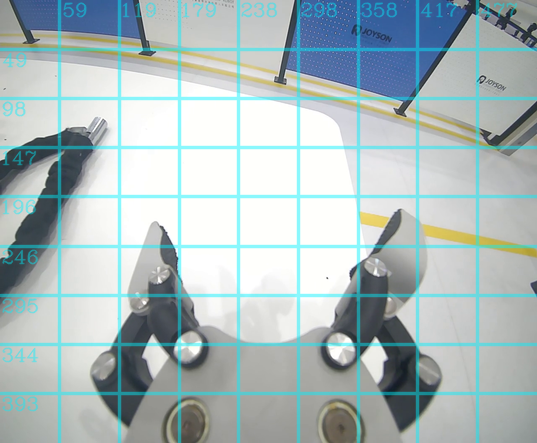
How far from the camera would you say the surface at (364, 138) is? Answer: 6 feet
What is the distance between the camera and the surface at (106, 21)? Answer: 6 feet
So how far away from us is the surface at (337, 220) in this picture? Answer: 1 foot
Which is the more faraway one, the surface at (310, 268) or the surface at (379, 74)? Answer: the surface at (379, 74)
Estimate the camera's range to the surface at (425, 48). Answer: 5 feet
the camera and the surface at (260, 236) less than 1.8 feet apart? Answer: yes
